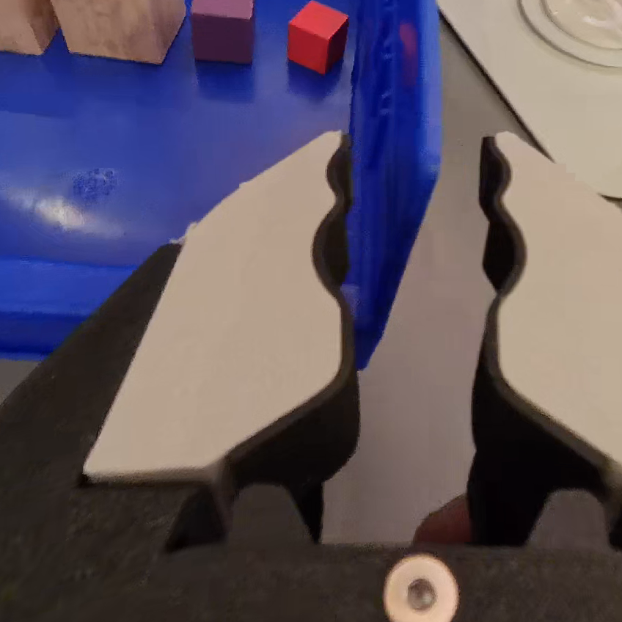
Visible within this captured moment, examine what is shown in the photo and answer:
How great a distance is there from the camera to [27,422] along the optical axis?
0.253ft

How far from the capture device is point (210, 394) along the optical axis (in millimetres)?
76

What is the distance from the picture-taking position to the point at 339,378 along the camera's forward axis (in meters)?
0.075

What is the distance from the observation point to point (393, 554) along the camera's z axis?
5.7 cm

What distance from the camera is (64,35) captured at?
251mm

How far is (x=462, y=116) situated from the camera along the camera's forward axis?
258 mm
